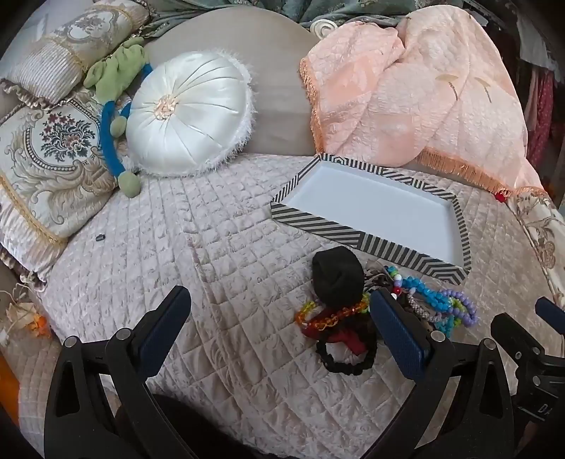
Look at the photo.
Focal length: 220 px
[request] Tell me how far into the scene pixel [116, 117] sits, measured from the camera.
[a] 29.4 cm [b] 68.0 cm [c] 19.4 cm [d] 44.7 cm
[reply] d
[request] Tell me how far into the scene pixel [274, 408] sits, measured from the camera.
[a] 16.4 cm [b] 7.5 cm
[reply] a
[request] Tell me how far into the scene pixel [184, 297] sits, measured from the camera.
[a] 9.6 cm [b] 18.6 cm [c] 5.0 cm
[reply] a
